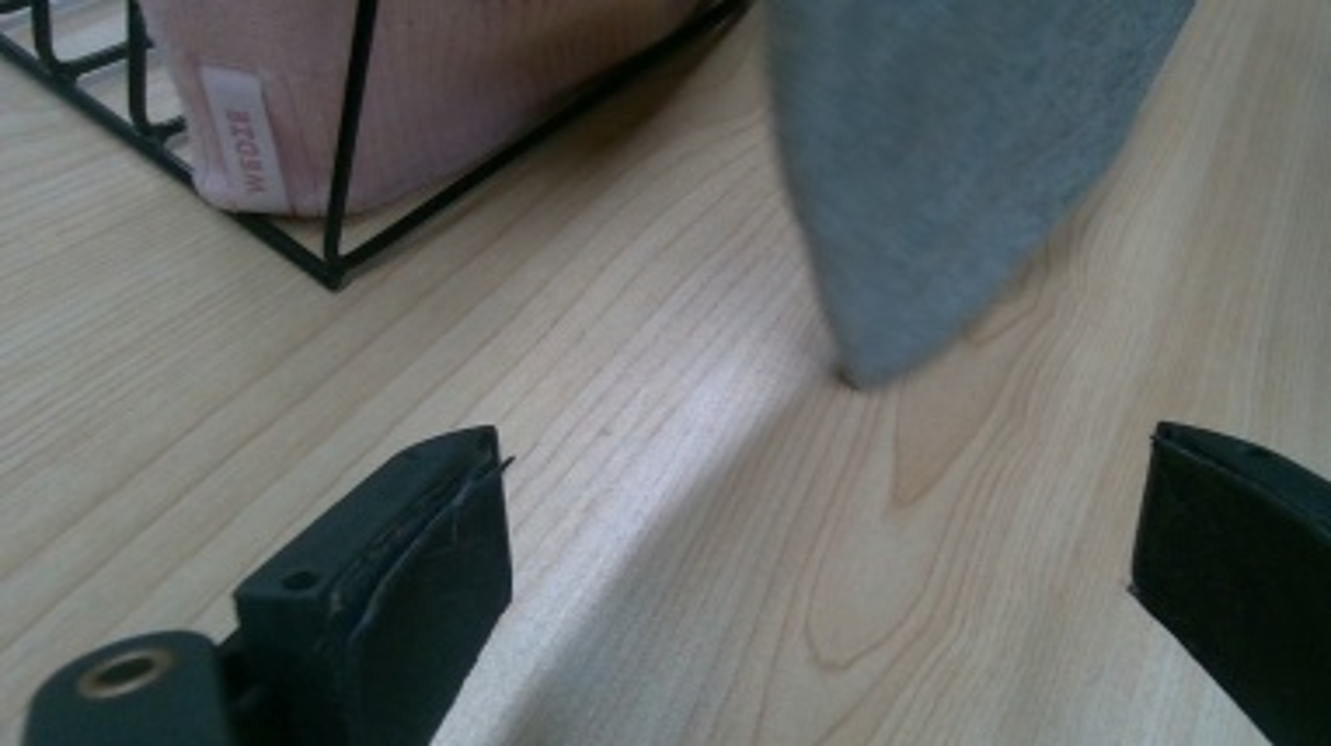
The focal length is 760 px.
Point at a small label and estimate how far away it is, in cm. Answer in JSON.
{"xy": [231, 88], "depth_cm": 15.0}
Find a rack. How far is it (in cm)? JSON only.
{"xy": [329, 263], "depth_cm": 17.2}
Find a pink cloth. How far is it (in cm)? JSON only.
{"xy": [479, 61], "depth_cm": 18.4}
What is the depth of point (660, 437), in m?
0.17
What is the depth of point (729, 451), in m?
0.17
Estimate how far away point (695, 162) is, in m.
0.22
